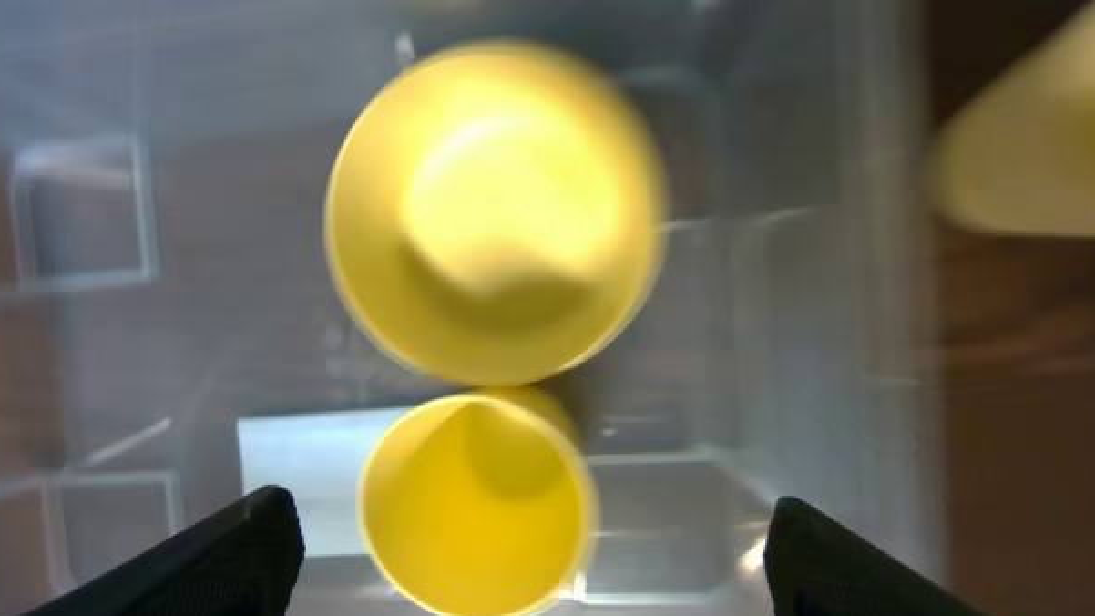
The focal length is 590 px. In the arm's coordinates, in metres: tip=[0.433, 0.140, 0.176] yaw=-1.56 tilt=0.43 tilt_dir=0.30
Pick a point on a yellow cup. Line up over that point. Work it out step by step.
Yellow cup: at (500, 197)
Spot straight below the gripper: (578, 395)
Error right in the image ~ -0.033 m
Error up in the image ~ 0.088 m
Image right, in the arm's axes = (cos(yaw), sin(yaw)) = (cos(-1.56), sin(-1.56)) = (0.011, -1.000)
Image up, in the arm's axes = (-sin(yaw), cos(yaw)) = (1.000, 0.011)
Move = error right * image right + error up * image up = -0.033 * (0.011, -1.000) + 0.088 * (1.000, 0.011) = (0.088, 0.034) m
Goal = tip + move = (0.433, 0.140) + (0.088, 0.034) = (0.521, 0.174) m
Distance to move = sqrt(0.088**2 + 0.034**2) = 0.094 m
Lined up before moving (within 0.02 m)? 0.094 >= 0.02, so no
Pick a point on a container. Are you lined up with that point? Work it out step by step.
Container: at (152, 330)
Spot straight below the gripper: (578, 395)
Error right in the image ~ -0.218 m
Error up in the image ~ 0.029 m
Image right, in the arm's axes = (cos(yaw), sin(yaw)) = (cos(-1.56), sin(-1.56)) = (0.011, -1.000)
Image up, in the arm's axes = (-sin(yaw), cos(yaw)) = (1.000, 0.011)
Move = error right * image right + error up * image up = -0.218 * (0.011, -1.000) + 0.029 * (1.000, 0.011) = (0.027, 0.218) m
Goal = tip + move = (0.433, 0.140) + (0.027, 0.218) = (0.460, 0.358) m
Distance to move = sqrt(0.027**2 + 0.218**2) = 0.220 m
Lined up (within 0.02 m)? 0.220 >= 0.02, so no
